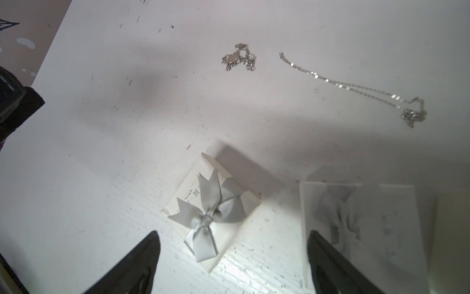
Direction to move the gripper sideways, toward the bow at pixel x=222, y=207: left.
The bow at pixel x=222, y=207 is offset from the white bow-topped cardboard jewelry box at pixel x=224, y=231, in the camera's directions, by 0.1in to the left, 0.8in up and 0.1in forward.
